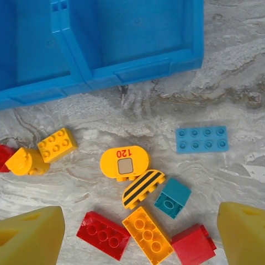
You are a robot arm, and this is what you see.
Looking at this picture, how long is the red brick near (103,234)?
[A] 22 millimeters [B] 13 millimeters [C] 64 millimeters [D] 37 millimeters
C
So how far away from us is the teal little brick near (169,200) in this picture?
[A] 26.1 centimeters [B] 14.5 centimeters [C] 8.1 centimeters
A
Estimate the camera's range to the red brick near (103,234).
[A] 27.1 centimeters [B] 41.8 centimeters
A
